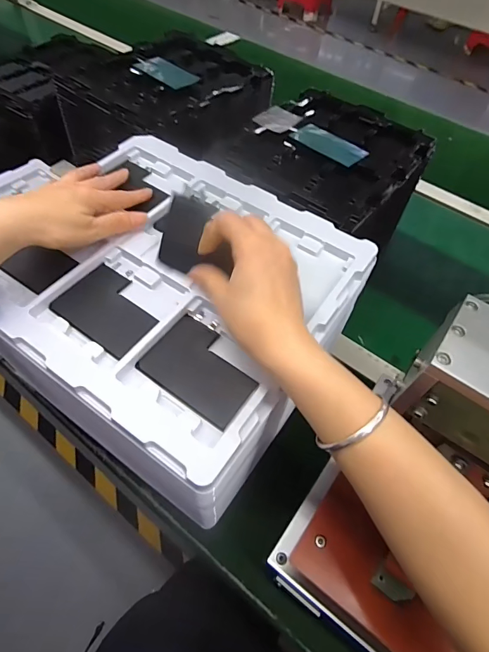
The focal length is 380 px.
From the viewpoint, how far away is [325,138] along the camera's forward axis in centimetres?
53.0

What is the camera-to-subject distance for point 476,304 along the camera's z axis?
298 mm

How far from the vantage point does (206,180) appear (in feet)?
1.402

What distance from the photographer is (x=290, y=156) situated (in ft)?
1.647

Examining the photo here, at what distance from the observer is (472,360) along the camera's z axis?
27.0 cm

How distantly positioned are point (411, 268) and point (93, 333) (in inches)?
20.95

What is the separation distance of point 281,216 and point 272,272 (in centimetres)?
15.4

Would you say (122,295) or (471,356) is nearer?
(471,356)

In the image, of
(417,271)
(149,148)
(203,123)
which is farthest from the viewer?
(417,271)

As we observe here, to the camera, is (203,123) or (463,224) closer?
(203,123)

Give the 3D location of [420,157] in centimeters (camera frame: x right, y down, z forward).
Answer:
(23.9, -23.0, 52.3)

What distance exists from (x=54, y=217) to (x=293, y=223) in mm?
222

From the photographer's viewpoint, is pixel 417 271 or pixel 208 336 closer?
pixel 208 336

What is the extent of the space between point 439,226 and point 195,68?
52.0 centimetres

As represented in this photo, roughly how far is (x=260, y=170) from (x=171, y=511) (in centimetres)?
41.3

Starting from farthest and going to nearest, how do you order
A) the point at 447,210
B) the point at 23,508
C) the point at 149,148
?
the point at 23,508 > the point at 447,210 > the point at 149,148

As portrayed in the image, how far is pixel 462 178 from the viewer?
2.722 feet

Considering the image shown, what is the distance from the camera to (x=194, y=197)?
1.374 feet

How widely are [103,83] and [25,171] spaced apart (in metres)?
0.217

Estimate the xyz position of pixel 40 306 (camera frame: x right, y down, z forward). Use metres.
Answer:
(-0.174, -0.017, 0.328)

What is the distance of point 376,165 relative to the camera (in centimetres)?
49.8

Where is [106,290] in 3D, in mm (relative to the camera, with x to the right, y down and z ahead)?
(-124, -32, 345)

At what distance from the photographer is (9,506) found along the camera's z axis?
1.154m
